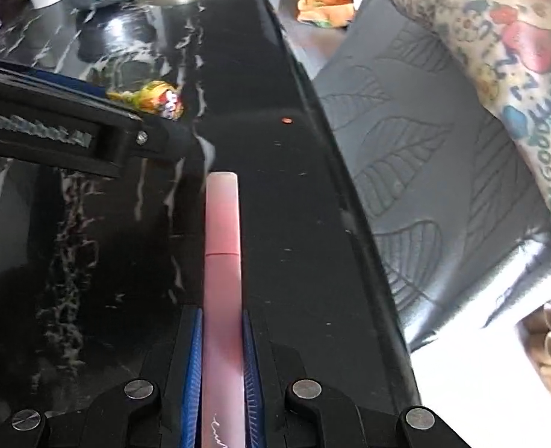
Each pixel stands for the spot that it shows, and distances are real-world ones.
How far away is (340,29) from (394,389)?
1.966 m

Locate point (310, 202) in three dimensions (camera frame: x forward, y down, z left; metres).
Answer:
(0.165, -0.010, -0.016)

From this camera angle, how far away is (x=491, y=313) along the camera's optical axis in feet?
0.787

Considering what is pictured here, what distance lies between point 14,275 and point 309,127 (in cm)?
16.6

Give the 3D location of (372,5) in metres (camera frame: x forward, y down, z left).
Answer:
(0.386, -0.263, -0.127)

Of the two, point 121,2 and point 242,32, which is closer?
point 242,32

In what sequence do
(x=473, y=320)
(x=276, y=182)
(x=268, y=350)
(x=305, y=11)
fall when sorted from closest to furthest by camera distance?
(x=268, y=350), (x=276, y=182), (x=473, y=320), (x=305, y=11)

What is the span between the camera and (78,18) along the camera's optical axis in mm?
296

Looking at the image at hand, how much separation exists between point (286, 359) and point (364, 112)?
1.143ft

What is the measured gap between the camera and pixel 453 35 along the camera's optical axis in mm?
186

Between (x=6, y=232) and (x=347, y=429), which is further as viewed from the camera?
(x=6, y=232)

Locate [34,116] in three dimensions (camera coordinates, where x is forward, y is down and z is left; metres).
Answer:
(0.080, -0.029, 0.062)

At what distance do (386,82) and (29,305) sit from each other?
370 mm

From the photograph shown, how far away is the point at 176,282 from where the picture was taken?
0.457 feet

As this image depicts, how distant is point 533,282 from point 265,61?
0.239 meters

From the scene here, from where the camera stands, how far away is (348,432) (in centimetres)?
6.4

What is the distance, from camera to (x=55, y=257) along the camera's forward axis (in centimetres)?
14.2

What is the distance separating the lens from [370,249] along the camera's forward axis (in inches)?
6.09

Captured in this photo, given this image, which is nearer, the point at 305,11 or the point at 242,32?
the point at 242,32

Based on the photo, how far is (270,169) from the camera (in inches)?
6.89

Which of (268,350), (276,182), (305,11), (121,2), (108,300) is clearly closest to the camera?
(268,350)

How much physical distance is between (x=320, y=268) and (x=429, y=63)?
10.56 inches

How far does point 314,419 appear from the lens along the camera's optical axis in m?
0.070
